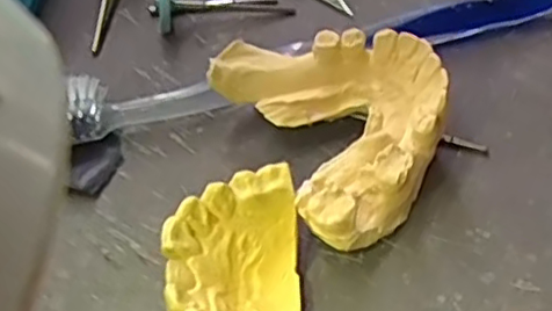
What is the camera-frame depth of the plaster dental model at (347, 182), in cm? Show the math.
Edges: (208, 82), (449, 82)
Physical span across the line of sight ≈ 6.8 cm
Span in pixels = 449 - 208 = 241 px
Focal length ≈ 710 px
Depth = focal length * physical span / span in pixels = 710 * 6.8 / 241 = 20.0 cm
